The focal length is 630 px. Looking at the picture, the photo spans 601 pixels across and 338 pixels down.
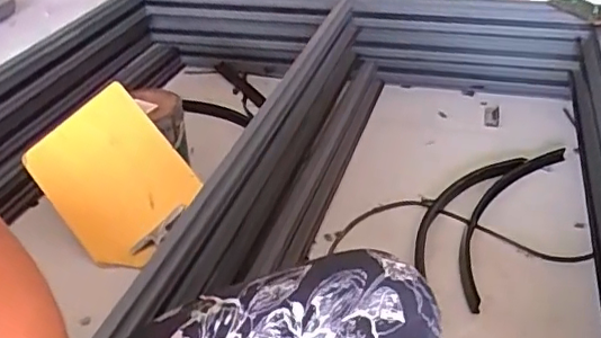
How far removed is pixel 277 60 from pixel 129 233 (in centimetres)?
82.7

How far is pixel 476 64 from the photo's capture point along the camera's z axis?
5.260 ft

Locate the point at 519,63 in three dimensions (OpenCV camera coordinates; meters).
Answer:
(0.545, -0.262, 1.575)

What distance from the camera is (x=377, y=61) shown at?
170.9 centimetres

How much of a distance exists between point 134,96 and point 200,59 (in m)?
0.629

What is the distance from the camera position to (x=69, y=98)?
57.48 inches

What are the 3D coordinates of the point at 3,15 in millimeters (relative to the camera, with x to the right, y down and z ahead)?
(-1126, -583, 2399)

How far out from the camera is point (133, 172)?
3.762 ft

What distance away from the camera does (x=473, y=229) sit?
1.126 metres

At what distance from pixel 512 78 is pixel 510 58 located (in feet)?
0.189

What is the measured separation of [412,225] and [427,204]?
5.1cm

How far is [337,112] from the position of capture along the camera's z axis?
1500 mm

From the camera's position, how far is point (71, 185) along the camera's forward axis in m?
1.133

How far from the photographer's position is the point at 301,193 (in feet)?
4.240

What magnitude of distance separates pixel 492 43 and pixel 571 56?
0.185m

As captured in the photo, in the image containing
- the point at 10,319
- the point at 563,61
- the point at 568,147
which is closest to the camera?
the point at 10,319

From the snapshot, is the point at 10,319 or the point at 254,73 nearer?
the point at 10,319

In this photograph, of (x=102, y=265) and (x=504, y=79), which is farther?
(x=504, y=79)

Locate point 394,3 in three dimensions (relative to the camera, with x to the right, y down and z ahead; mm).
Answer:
(238, -418, 1600)

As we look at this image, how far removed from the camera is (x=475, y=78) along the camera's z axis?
1.634m

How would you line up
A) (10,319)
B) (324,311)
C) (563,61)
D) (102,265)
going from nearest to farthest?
1. (10,319)
2. (324,311)
3. (102,265)
4. (563,61)

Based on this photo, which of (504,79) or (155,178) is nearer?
(155,178)

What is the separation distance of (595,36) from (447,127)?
39.1 centimetres
